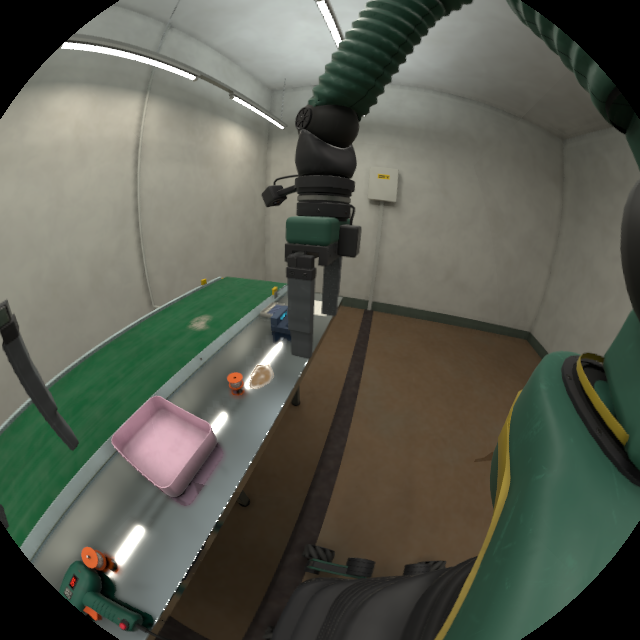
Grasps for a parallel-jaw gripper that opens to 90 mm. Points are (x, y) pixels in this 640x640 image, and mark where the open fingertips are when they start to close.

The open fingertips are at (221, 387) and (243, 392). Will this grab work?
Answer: No

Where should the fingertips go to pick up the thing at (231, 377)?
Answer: [[224, 385], [247, 380]]

